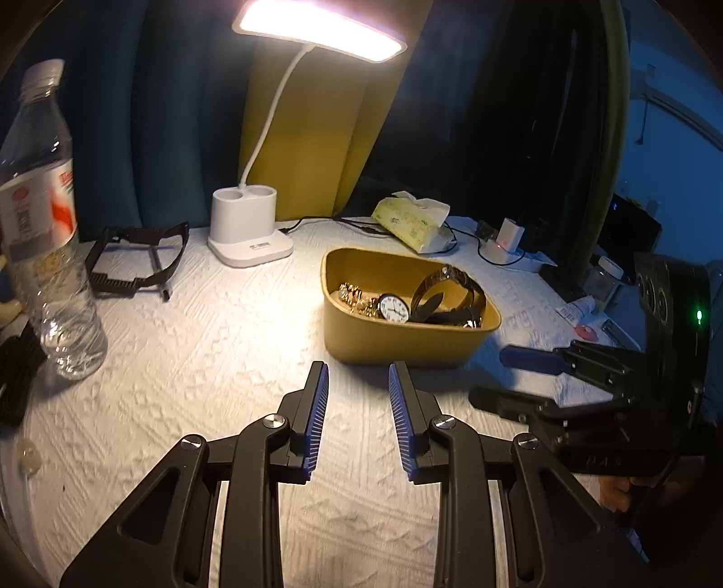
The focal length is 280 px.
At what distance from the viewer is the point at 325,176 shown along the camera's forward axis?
16.53 inches

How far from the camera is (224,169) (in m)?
0.351

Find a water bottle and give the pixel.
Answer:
(43, 217)

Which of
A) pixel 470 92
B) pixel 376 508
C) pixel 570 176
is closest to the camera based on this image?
pixel 376 508

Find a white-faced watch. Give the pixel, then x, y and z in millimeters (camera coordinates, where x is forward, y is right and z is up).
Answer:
(394, 309), at (272, 35, -13)

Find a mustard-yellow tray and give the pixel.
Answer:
(398,348)

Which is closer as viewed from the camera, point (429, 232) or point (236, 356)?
point (236, 356)

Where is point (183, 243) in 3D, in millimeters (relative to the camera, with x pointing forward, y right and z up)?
(263, -196, 59)

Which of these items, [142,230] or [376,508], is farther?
[142,230]

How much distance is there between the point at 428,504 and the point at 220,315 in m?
0.228

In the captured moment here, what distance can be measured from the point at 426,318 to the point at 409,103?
55.7 centimetres

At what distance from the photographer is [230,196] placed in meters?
0.316

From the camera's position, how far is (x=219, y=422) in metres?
0.152

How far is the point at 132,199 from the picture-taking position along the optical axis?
0.273 meters

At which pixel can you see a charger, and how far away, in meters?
(509,238), 0.483 meters

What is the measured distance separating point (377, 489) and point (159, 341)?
0.199 m

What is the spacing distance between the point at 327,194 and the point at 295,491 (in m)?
0.429

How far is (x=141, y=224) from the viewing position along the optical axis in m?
0.309

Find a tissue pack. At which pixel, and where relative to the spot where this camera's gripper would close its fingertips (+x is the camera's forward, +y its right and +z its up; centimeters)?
[414, 222], offset (28.8, 8.7, 14.9)

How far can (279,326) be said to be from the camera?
24.3 cm

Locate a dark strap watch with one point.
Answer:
(452, 290)

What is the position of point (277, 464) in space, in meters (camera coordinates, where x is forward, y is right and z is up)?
(0.065, -0.022, -0.047)

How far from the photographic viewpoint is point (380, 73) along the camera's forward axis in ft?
1.039
